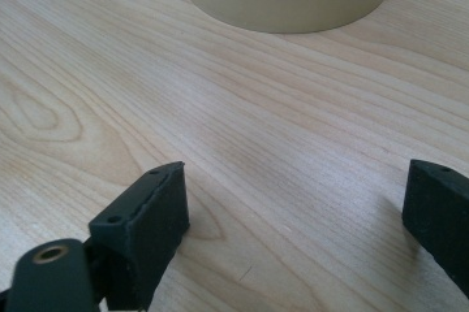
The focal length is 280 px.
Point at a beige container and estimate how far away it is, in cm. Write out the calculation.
Location: (287, 16)
Edge pixels: (213, 16), (362, 16)
Span in the image = 362 - 213 = 149 px
Real span ≈ 8.2 cm
Distance = focal length · real span / span in the image = 280 · 8.2 / 149 = 15.4 cm
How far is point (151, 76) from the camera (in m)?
0.135
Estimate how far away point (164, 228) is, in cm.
7.0
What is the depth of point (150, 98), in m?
0.128
